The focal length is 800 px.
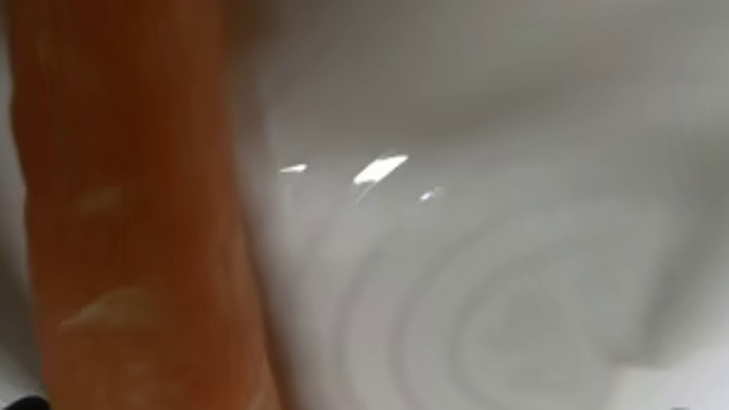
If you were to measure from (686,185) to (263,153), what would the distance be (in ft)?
0.159

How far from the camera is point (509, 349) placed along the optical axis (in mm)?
105

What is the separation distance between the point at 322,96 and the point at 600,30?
0.094 feet

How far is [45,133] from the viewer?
0.062m

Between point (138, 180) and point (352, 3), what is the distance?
0.026m

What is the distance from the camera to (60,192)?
6.3 centimetres

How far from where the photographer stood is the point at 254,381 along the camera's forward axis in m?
0.077

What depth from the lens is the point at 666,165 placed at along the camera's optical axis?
9.0 centimetres

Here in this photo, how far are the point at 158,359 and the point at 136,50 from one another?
27 millimetres

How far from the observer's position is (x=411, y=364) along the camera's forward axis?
4.12 inches

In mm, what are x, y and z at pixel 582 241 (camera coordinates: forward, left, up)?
(96, -26, -4)

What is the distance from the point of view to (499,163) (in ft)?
0.289

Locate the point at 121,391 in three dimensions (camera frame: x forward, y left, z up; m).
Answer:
(0.071, 0.021, -0.016)

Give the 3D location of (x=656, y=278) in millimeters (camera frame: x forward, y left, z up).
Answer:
(100, -36, -9)

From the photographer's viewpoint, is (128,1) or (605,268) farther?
(605,268)

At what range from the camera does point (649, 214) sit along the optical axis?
0.309ft

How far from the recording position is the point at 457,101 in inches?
3.27

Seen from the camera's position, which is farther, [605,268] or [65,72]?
[605,268]

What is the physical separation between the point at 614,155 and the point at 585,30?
0.016 m

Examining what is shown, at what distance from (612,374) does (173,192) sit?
0.071m

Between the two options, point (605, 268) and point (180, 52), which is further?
point (605, 268)
